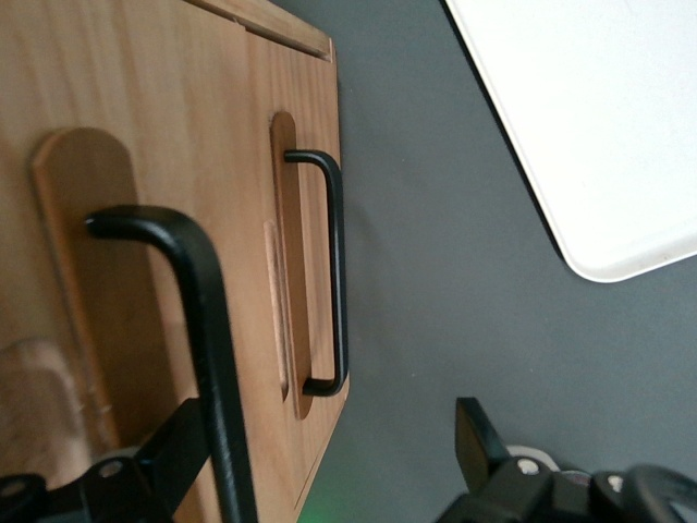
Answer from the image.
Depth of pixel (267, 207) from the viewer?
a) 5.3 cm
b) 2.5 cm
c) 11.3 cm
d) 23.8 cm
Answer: d
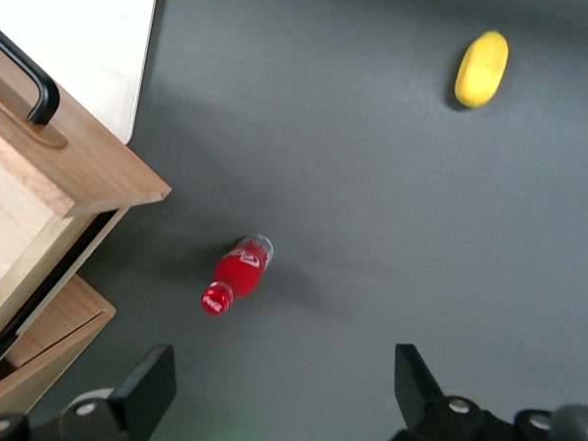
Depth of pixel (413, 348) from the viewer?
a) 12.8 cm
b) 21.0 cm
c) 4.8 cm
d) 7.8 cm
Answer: a
